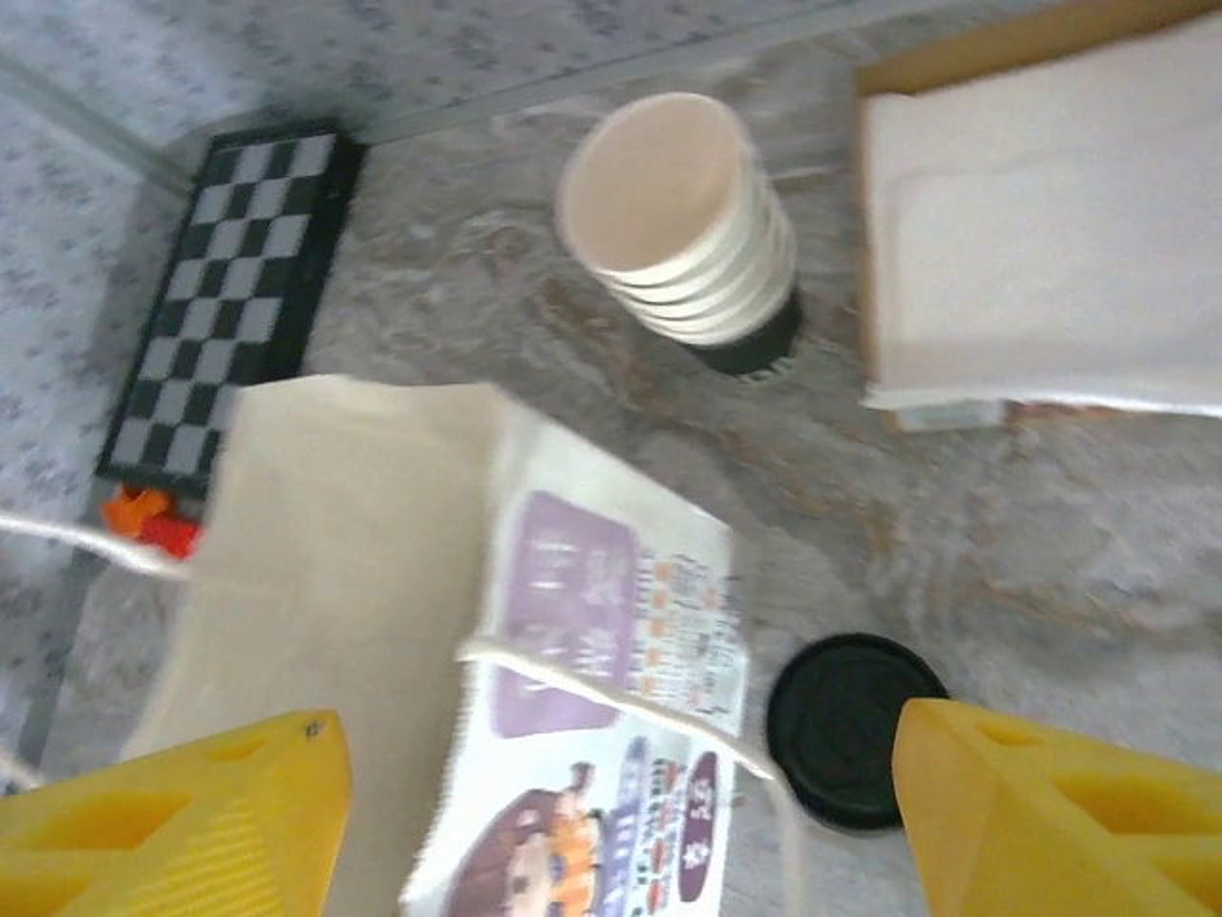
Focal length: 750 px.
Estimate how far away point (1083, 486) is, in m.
0.377
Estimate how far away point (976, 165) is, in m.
0.419
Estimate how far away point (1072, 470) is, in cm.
38.2
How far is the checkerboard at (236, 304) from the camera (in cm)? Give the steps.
Physical size ≈ 34.7 cm
Edge pixels: (172, 491), (298, 128)
Size in pixels = √((298 − 172)² + (491 − 128)²) = 384 px
Depth = focal length × physical size ÷ size in pixels = 750 × 34.7 ÷ 384 = 67.8 cm
